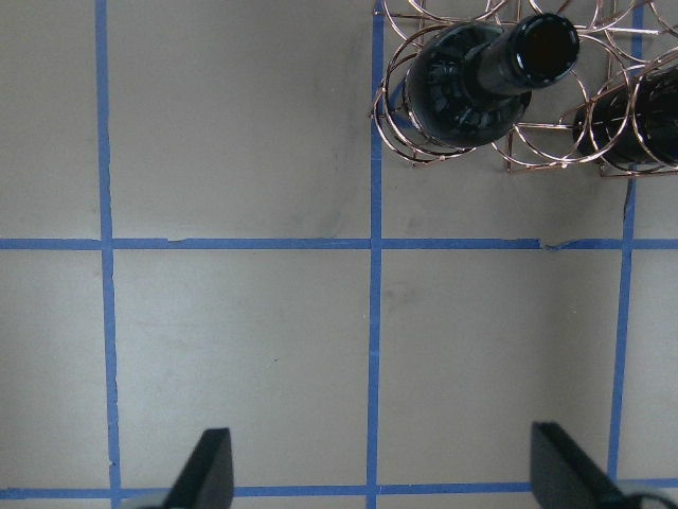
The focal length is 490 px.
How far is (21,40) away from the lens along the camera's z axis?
42.2 centimetres

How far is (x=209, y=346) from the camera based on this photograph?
0.456m

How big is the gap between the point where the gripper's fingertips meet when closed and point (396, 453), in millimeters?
343

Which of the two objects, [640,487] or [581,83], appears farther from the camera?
[640,487]

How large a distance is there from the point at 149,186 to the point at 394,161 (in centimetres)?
22.1

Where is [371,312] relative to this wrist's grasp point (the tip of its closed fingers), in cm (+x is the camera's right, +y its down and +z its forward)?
(1.3, -0.3, 29.9)

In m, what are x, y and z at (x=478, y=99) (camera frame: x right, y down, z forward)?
(0.068, -0.078, 0.251)

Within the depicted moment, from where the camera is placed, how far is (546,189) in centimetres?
45.2

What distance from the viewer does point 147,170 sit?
438mm

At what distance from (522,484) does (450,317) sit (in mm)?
184

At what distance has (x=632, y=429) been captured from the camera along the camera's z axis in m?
0.479

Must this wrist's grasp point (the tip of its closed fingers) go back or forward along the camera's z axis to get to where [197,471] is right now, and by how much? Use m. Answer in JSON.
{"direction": "back", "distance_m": 0.041}

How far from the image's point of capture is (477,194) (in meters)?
0.450

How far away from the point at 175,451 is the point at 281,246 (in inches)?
8.68

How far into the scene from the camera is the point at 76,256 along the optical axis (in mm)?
443

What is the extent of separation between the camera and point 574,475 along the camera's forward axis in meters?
0.117

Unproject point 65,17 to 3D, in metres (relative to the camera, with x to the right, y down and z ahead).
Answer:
(-0.243, -0.203, 0.422)

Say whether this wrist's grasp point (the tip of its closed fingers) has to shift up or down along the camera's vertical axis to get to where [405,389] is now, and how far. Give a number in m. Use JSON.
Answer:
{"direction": "down", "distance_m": 0.072}

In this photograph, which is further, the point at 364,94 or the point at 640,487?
the point at 640,487

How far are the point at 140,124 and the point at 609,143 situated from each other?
0.385 meters

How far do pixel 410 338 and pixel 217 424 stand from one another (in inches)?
7.87

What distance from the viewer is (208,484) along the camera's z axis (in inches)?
4.66

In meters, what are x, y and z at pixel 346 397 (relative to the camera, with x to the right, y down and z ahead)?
(0.001, 0.139, 0.465)
